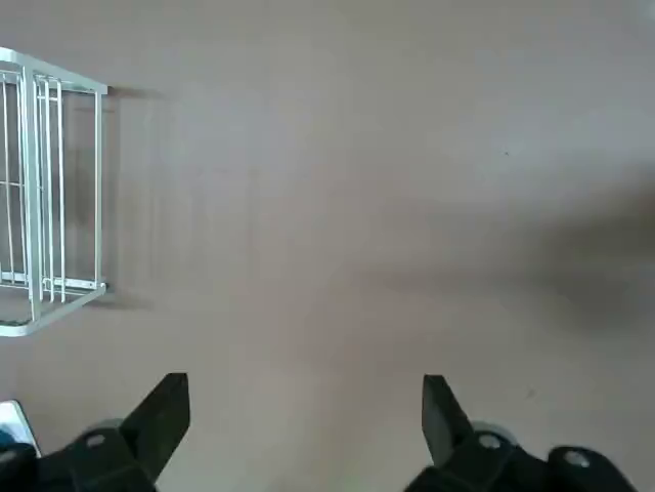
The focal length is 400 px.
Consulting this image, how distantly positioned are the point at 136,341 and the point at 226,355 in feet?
0.491

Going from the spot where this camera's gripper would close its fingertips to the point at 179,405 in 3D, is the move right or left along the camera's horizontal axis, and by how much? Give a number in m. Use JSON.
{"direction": "left", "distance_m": 0.042}

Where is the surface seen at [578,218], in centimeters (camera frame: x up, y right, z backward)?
(5.0, 38.2, -60.3)

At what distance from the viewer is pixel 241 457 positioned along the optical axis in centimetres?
69.0

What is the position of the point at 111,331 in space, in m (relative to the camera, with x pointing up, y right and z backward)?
(-0.131, -0.358, -0.647)

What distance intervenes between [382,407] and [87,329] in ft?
1.656

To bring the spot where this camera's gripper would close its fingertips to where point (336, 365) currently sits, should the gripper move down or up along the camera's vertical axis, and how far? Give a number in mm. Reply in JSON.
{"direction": "down", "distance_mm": 136}

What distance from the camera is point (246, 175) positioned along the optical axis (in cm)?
59.6

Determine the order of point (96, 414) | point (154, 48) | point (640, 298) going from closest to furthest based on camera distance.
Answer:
point (154, 48) → point (640, 298) → point (96, 414)

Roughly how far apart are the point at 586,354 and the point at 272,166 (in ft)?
1.930

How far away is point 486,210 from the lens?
1.976ft

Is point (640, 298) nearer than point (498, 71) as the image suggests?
No

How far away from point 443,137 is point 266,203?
0.280 metres

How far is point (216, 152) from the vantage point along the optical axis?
59.0 cm

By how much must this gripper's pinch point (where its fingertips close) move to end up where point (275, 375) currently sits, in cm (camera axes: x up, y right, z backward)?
(-15.5, -8.0, -50.3)

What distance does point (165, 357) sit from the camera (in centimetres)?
65.5

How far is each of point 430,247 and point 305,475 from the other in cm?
45.3

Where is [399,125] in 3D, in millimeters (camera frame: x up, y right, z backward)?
(184, 103, -580)

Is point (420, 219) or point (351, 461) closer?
point (420, 219)

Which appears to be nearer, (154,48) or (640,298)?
(154,48)

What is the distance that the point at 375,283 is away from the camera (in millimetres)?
626

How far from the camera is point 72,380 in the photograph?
66.5 centimetres

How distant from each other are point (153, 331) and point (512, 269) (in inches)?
22.99

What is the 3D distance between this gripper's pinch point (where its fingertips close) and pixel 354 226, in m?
0.464

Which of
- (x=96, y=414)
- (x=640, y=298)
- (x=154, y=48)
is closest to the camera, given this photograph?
(x=154, y=48)

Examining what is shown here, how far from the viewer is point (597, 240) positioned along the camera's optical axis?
0.609 m

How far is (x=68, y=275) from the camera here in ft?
2.056
